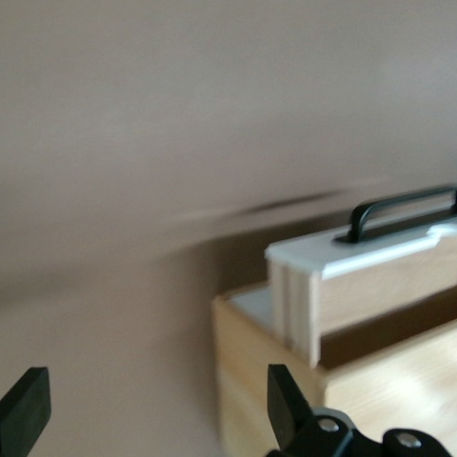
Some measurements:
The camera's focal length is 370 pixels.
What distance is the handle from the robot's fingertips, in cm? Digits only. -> 28.4
